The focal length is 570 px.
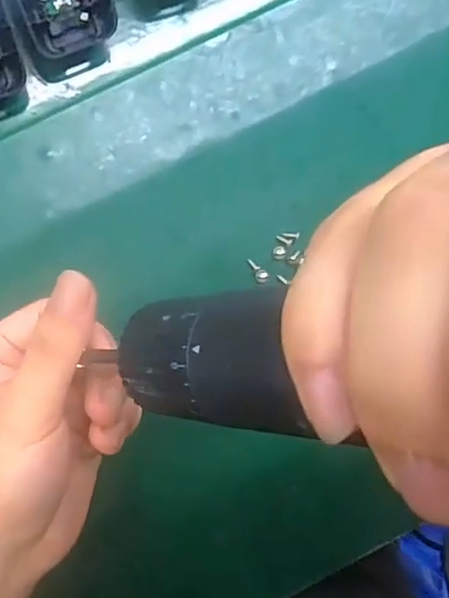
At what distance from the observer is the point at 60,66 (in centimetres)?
29.1

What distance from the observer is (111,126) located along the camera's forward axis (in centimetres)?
29.5

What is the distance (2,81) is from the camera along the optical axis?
0.923 ft

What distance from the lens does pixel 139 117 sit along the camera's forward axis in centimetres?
29.8

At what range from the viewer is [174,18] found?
312 millimetres

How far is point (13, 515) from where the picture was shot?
0.192 meters

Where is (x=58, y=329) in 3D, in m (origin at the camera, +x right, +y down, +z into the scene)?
(-0.058, 0.010, 0.192)

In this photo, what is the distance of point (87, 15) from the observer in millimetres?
288

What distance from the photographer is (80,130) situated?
29.2 cm

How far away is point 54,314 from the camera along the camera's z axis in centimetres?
19.3
